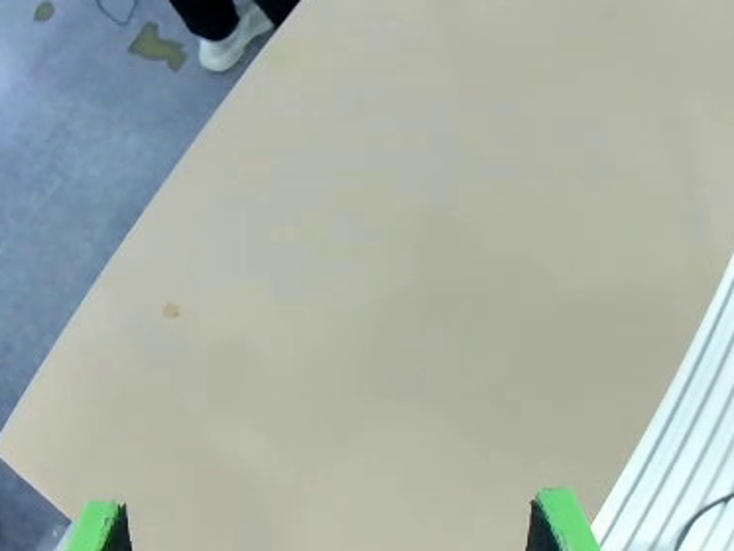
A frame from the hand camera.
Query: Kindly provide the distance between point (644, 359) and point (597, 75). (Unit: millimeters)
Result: 335 millimeters
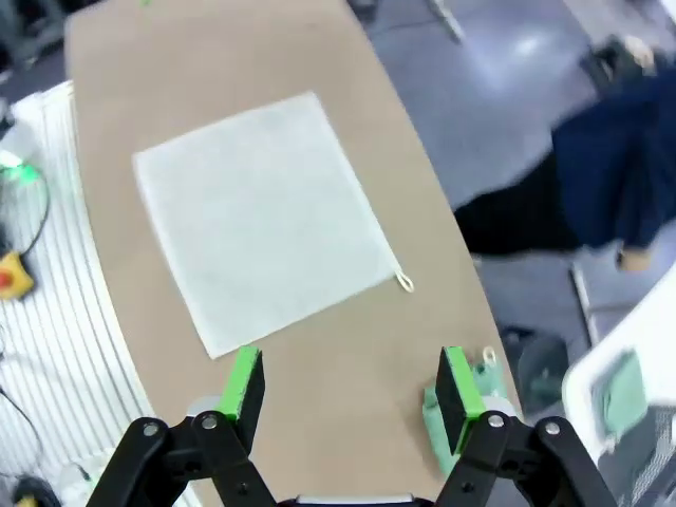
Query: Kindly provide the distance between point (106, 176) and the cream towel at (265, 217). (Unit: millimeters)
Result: 284 millimeters
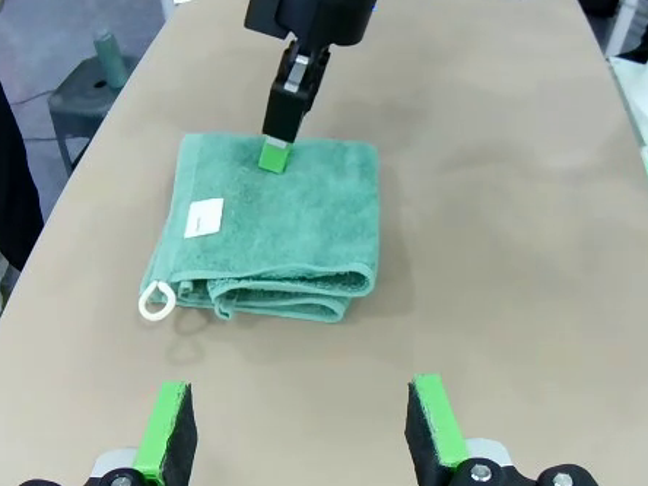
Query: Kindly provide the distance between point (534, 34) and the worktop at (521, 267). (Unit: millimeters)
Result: 395 millimeters
